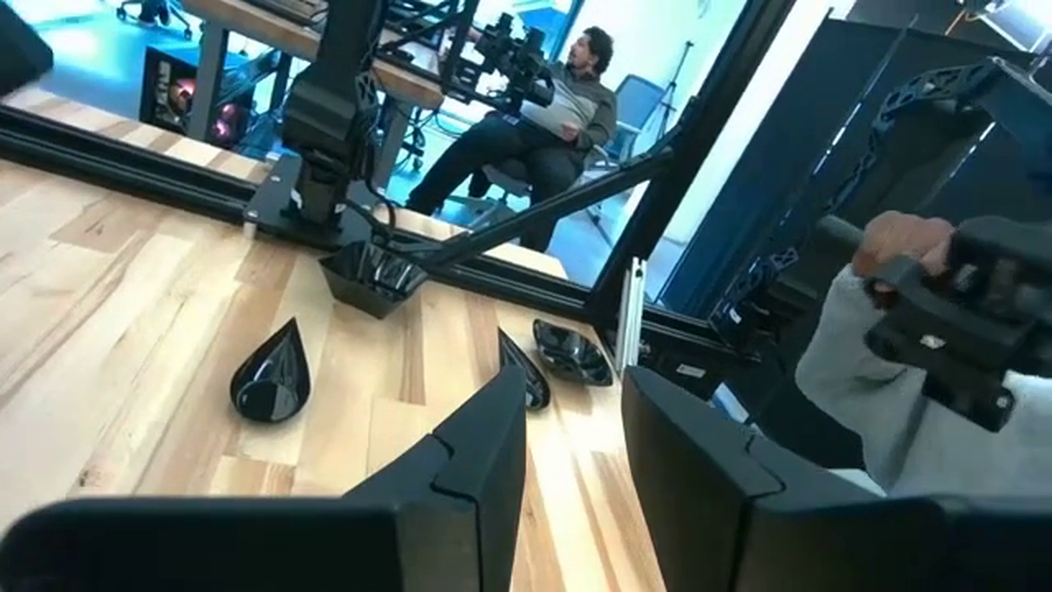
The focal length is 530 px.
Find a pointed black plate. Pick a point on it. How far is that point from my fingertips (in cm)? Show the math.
Where the fingertips would meet: at (578, 394), depth ≈ 11.0 cm
Pointed black plate: at (272, 377), depth ≈ 36.7 cm
Ahead = object depth - fingertip depth = 36.7 - 11.0 = 25.7 cm
Right of the fingertips ≈ -18.8 cm
Down from the fingertips ≈ 3.4 cm
Total distance = sqrt(ahead^2 + right^2 + down^2) = sqrt(25.7^2 + (-18.8)^2 + 3.4^2) = 32.0 cm
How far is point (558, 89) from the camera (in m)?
2.762
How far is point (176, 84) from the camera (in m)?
2.041
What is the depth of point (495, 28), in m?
2.251
